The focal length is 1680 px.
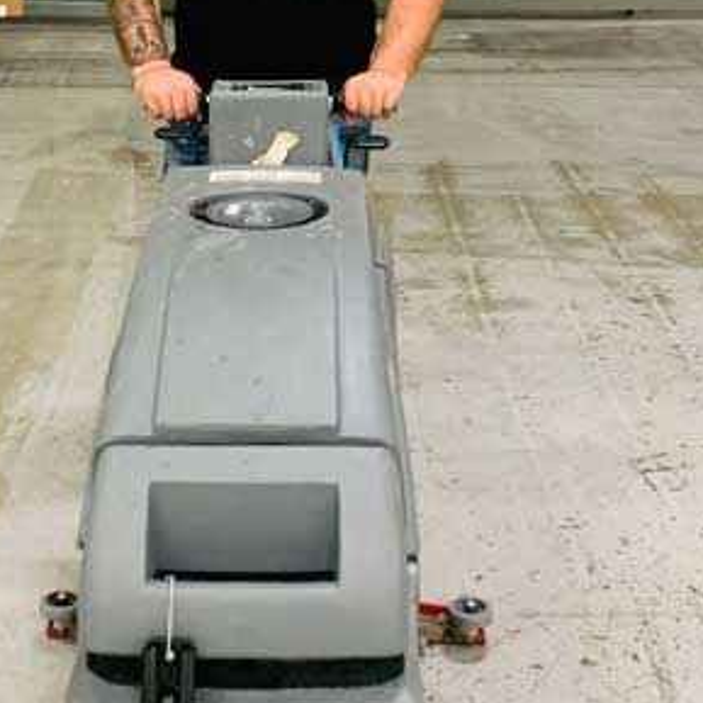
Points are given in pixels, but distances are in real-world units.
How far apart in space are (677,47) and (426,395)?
158 inches

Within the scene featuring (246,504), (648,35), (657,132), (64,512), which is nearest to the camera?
(246,504)

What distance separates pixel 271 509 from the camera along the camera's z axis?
1379 mm

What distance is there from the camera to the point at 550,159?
4775 mm

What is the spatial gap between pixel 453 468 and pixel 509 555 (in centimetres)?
32

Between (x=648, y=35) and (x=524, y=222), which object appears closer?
(x=524, y=222)

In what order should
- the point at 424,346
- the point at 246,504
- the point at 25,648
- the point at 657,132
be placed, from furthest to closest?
the point at 657,132 > the point at 424,346 > the point at 25,648 > the point at 246,504

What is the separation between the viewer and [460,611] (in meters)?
2.15

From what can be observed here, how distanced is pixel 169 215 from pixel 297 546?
1.38 feet

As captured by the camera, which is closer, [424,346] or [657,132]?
[424,346]

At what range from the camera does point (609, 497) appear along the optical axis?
2.61 m

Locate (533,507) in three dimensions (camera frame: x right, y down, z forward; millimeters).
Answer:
(278, 238, 2568)

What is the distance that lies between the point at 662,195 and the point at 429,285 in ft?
3.39

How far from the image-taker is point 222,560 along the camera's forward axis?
55.0 inches

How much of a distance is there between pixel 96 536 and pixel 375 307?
351mm

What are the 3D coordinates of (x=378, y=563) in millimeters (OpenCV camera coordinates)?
(22, 171, 1351)

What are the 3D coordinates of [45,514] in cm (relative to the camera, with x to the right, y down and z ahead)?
(-46, 25, 250)

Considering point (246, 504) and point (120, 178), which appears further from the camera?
point (120, 178)

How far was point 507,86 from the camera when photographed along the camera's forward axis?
5.83 meters

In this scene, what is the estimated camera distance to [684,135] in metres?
5.10

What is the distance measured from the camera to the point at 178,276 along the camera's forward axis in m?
1.54

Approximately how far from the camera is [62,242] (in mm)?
3870

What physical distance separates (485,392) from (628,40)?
409cm
